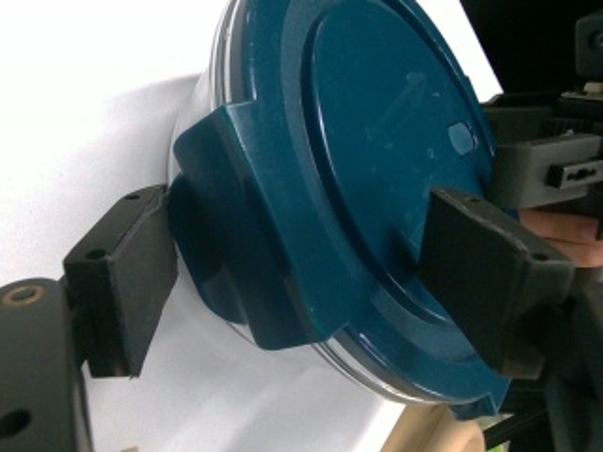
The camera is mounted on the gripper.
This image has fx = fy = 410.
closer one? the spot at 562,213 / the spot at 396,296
The spot at 396,296
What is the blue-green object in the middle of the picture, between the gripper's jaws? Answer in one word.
lid
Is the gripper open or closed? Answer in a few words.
open, with its jaws apart
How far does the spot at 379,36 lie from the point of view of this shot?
12.3 centimetres
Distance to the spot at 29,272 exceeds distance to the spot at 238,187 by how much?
2.6 centimetres
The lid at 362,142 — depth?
9.8 centimetres
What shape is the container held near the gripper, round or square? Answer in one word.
round
